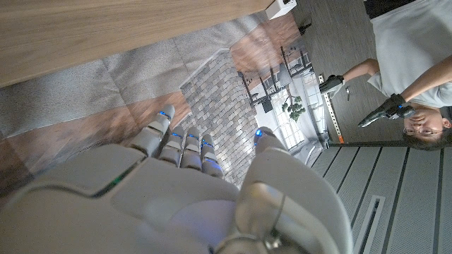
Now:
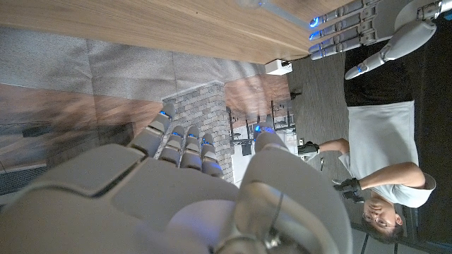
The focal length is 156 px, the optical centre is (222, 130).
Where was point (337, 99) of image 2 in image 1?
[355, 13]
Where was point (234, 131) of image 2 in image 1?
[251, 92]
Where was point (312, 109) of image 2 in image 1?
[327, 38]
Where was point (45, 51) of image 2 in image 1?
[78, 82]
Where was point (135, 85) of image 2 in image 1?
[154, 84]
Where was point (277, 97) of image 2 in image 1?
[286, 41]
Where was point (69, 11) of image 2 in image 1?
[85, 40]
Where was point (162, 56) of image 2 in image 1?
[165, 46]
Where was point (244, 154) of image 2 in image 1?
[266, 111]
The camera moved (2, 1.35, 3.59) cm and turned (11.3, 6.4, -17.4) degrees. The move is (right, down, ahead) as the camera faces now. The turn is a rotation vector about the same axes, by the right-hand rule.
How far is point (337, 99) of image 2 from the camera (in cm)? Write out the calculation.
In image 1: (355, 13)
Lens distortion: small, but non-square pixels can throw off triangulation
Estimated depth ≈ 176.5 cm
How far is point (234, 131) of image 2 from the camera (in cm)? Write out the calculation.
In image 1: (251, 92)
Lens distortion: small
Corrected for the turn = (251, 92) rotated by (-11.3, -6.4, 17.4) degrees = (238, 131)
Disparity in x = 238 − 234 = 4 px, too small to triangulate
Estimated depth ≈ 71.5 cm
